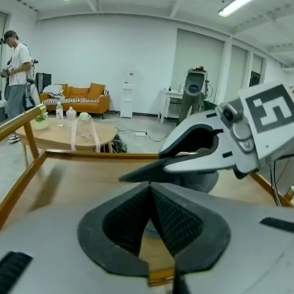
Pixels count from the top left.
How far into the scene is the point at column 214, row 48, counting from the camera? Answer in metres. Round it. approx. 2.6 metres
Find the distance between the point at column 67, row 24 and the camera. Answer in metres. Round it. approx. 2.0 metres
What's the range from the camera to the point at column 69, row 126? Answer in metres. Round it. approx. 1.0 metres
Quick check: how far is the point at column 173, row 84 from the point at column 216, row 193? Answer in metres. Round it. approx. 3.4 metres
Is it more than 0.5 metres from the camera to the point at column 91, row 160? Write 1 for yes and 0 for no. 0
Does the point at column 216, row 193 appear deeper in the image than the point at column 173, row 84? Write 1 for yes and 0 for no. 0
